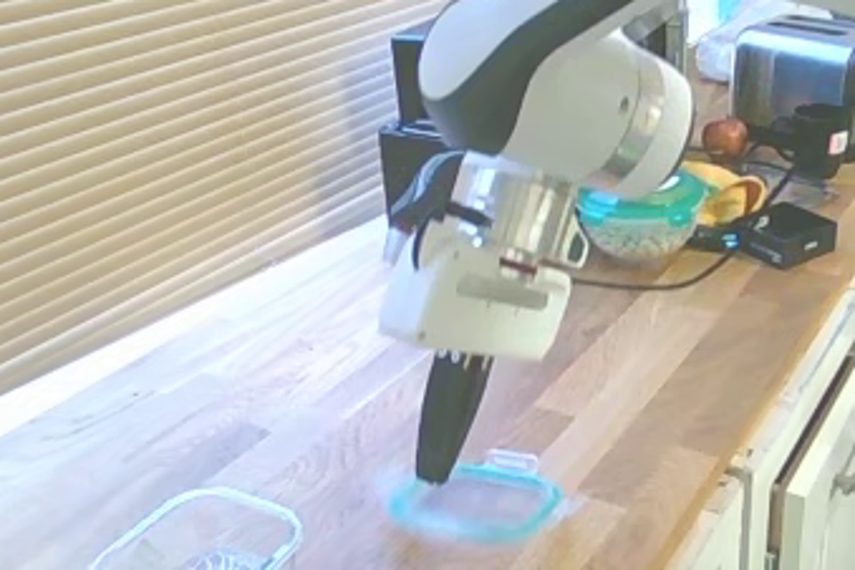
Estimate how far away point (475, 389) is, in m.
0.727
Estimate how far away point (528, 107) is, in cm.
56.5
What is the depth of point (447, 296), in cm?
64.7
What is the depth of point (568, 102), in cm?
57.4
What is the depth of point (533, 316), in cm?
75.8
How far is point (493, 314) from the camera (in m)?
0.704
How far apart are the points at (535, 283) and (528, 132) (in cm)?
19.6
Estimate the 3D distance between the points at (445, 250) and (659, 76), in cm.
17.1
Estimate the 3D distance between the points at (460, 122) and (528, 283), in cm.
19.9
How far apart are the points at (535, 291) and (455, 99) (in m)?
0.227
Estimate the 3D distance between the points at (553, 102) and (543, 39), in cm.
5.0
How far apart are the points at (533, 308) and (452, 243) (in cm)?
13.6
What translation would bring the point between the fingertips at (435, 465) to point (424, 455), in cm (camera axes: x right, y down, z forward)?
-0.7, -0.8, -0.6
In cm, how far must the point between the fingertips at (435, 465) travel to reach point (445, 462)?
1.3
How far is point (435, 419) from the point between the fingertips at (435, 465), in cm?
3.7
